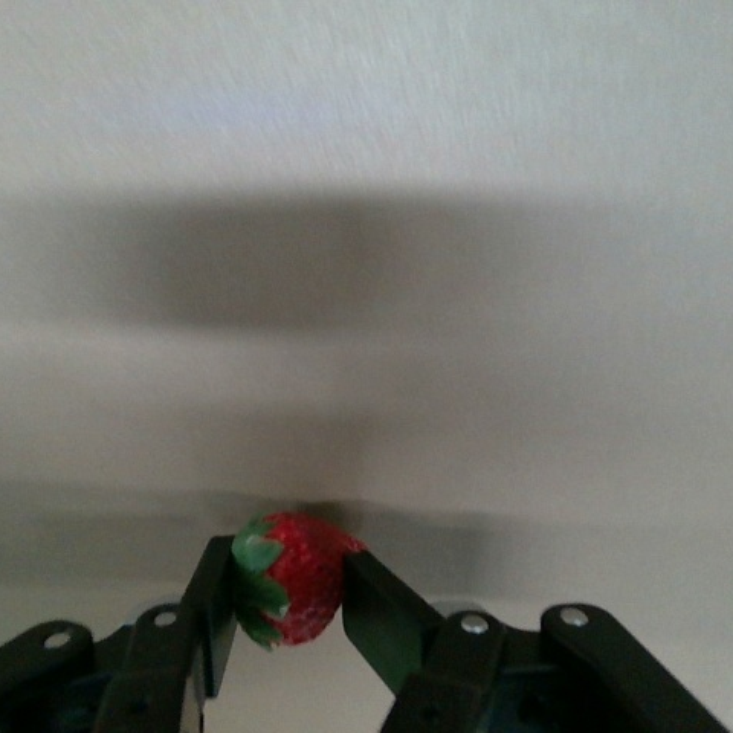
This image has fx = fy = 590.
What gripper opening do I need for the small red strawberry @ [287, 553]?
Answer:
Edge to edge, the small red strawberry @ [287, 553] spans 2.6 cm.
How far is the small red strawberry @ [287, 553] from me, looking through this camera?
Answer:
From the viewpoint of this photo, the small red strawberry @ [287, 553] is 13.3 cm away.
